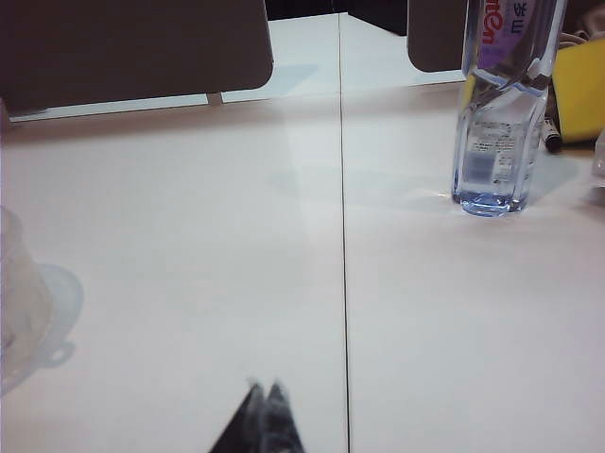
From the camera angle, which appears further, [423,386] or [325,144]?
[325,144]

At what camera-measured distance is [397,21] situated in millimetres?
972

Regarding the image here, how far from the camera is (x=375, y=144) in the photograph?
19.95 inches

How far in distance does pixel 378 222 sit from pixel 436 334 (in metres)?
0.13

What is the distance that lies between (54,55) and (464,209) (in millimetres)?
627

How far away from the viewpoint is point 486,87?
1.037 feet

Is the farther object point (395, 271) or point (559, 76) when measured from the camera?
point (559, 76)

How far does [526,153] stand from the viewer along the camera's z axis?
0.34 meters

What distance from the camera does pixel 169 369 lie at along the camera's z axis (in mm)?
268

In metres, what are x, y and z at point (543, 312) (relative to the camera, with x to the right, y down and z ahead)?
(0.150, 0.056, 0.275)

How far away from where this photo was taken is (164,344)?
28.5 centimetres

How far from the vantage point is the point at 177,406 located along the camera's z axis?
0.25 metres

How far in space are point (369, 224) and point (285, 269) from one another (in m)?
0.09

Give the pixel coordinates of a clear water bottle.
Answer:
(500, 114)

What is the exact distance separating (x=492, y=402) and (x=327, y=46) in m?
0.86

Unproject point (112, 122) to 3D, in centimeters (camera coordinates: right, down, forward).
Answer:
(-30.3, -16.0, 66.8)

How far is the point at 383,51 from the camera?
85.6cm

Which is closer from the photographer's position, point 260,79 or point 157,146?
point 157,146
